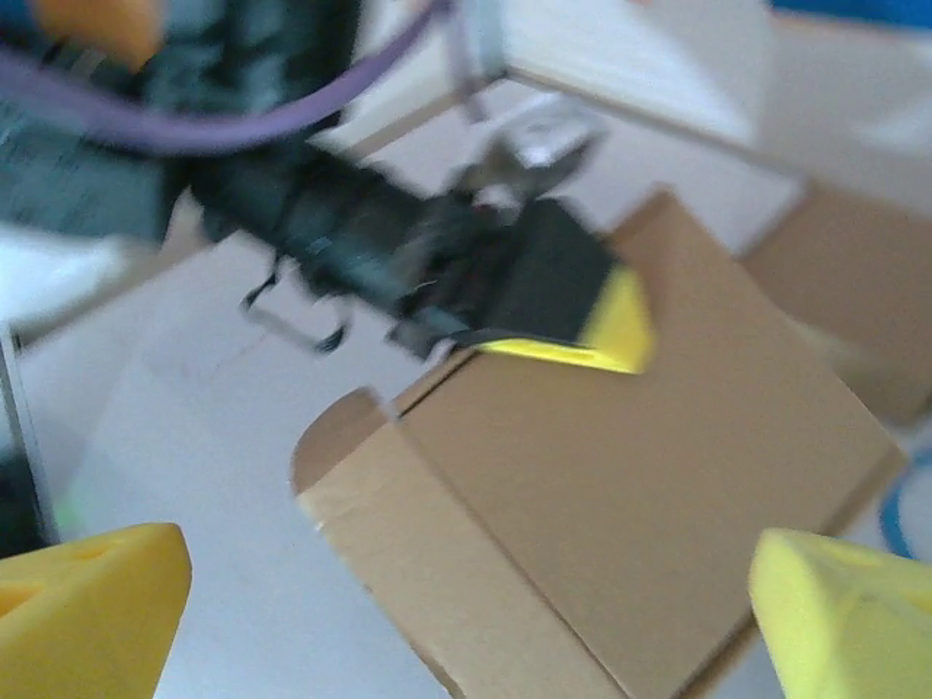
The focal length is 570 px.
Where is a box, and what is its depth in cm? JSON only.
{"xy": [685, 481], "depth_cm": 22.0}
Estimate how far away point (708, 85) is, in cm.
61.4
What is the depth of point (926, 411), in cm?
35.6
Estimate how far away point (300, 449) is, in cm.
23.1
